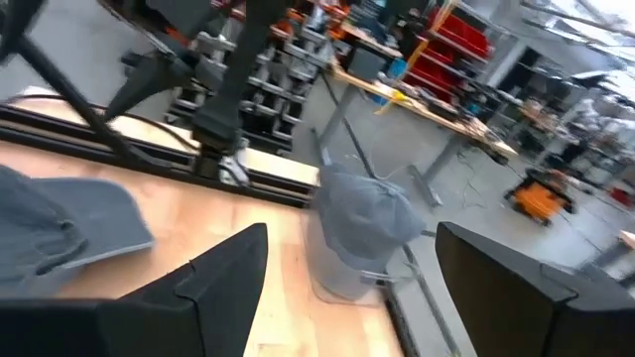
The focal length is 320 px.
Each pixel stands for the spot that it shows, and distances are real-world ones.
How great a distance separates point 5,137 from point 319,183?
53.7 centimetres

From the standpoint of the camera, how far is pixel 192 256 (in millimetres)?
513

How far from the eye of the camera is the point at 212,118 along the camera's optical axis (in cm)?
56.0

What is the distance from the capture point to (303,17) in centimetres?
201.0

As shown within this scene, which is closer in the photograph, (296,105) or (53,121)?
(53,121)

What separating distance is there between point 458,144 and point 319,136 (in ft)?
4.118

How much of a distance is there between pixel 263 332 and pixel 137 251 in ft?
0.736

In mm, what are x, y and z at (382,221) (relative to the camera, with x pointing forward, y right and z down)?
(555, 111, 71)

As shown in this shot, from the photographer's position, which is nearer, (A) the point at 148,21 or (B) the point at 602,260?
(A) the point at 148,21

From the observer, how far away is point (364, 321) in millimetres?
559

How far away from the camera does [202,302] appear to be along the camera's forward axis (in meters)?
0.061

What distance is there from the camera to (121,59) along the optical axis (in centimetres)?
237.1

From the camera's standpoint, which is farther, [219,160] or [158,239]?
[219,160]

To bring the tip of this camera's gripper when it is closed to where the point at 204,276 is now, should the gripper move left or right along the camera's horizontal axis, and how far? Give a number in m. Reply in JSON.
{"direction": "left", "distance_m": 0.035}

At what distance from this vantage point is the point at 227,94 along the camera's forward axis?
554 mm

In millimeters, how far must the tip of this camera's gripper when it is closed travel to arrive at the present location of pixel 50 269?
393

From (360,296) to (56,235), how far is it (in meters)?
0.478

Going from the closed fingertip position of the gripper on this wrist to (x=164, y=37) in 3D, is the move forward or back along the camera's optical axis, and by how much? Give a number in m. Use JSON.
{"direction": "forward", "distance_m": 0.171}

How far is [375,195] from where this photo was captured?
1.870 ft

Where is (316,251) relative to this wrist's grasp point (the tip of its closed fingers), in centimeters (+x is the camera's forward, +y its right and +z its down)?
(47.8, -1.6, 11.1)

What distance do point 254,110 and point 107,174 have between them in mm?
1815

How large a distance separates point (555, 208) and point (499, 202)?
1.960ft

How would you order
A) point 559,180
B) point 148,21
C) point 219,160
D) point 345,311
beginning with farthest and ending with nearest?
point 559,180 → point 219,160 → point 345,311 → point 148,21

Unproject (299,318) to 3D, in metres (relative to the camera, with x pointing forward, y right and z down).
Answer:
(0.508, -0.031, 0.221)

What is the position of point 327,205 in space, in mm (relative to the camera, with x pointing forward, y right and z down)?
(594, 17, 47)

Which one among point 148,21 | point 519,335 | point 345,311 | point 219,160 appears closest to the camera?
point 519,335

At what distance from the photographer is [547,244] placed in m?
3.525
